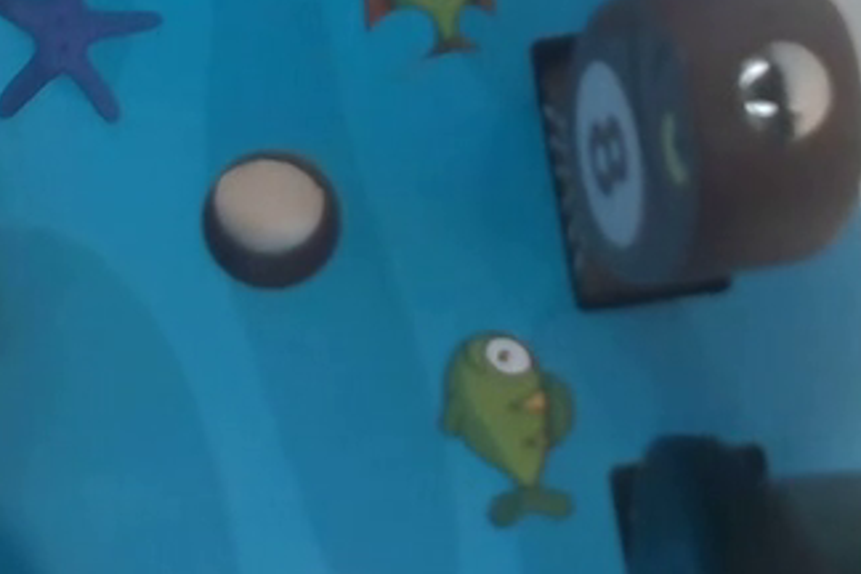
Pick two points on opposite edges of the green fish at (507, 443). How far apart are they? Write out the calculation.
Real size: about 1.7 cm
Endpoints: (507, 336), (507, 524)
Size in the image = 524 - 336 = 188 px
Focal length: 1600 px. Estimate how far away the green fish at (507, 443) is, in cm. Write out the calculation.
Distance from the camera = focal length * real size / size in the image = 1600 * 1.7 / 188 = 14.5 cm
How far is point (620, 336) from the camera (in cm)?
14.3
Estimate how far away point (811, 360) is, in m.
0.14
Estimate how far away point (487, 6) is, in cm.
14.6
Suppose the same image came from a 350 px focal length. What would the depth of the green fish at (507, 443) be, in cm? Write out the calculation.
Distance from the camera = focal length * real size / size in the image = 350 * 1.7 / 188 = 3.2 cm
